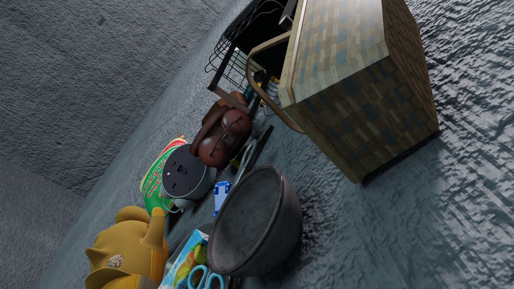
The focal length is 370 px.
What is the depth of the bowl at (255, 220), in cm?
45.7
